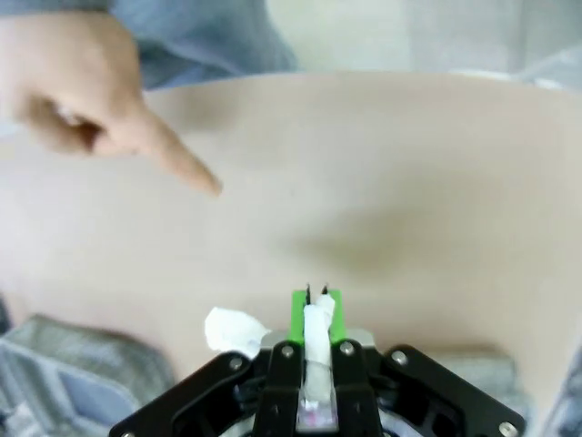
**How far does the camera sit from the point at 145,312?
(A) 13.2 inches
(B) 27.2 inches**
(A)

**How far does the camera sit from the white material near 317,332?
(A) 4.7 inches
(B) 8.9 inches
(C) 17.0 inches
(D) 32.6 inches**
(A)

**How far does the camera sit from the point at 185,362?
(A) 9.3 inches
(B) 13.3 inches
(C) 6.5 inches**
(B)

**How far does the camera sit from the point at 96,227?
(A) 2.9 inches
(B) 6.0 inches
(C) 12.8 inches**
(C)

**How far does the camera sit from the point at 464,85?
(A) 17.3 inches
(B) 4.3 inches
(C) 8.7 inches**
(C)

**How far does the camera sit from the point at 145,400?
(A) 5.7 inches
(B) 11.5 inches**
(B)

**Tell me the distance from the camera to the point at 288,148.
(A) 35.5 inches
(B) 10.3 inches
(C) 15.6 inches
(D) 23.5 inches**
(B)

